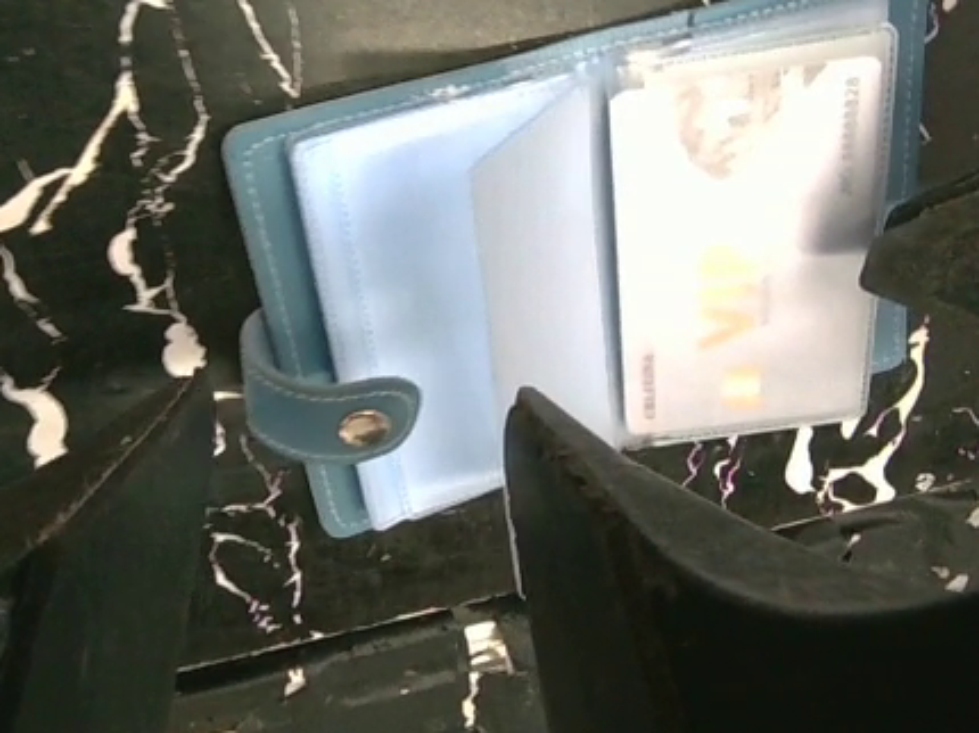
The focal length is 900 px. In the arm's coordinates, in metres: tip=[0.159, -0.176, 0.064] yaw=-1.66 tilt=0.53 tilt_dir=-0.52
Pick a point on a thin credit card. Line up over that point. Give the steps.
Thin credit card: pixel (750, 158)
Where the gripper would land: (313, 312)
Offset right in the picture ~ 0.093 m
Offset up in the picture ~ 0.028 m
Picture right, in the arm's axes = (cos(yaw), sin(yaw)) = (cos(-1.66), sin(-1.66)) = (-0.089, -0.996)
Picture up, in the arm's axes = (-sin(yaw), cos(yaw)) = (0.996, -0.089)
Move = offset right * picture right + offset up * picture up = 0.093 * (-0.089, -0.996) + 0.028 * (0.996, -0.089) = (0.020, -0.095) m
Target = tip + move = (0.159, -0.176) + (0.020, -0.095) = (0.179, -0.271) m
Distance to move = sqrt(0.020**2 + (-0.095)**2) = 0.097 m
Lined up to begin with (within 0.02 m)? 0.097 >= 0.02, so no
